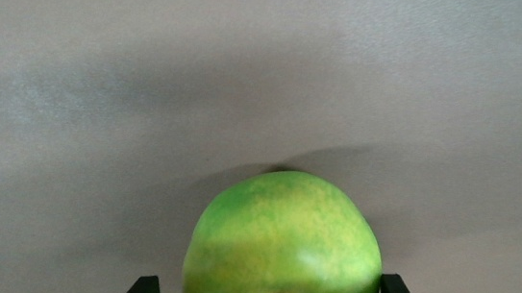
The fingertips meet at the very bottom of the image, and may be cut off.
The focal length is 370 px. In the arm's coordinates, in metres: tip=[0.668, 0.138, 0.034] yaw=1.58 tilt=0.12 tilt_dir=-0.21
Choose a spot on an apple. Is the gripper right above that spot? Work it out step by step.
Apple: at (283, 264)
Spot straight below the gripper: (269, 281)
Error right in the image ≈ 0.008 m
Error up in the image ≈ 0.026 m
Image right, in the arm's axes = (cos(yaw), sin(yaw)) = (cos(1.58), sin(1.58)) = (-0.009, 1.000)
Image up, in the arm's axes = (-sin(yaw), cos(yaw)) = (-1.000, -0.009)
Move = error right · image right + error up · image up = 0.008 · (-0.009, 1.000) + 0.026 · (-1.000, -0.009) = (-0.026, 0.008) m
Goal = tip + move = (0.668, 0.138) + (-0.026, 0.008) = (0.642, 0.146) m
Distance to move = √((-0.026)² + 0.008²) = 0.027 m
Lined up (within 0.02 m)? 0.027 ≥ 0.02, so no
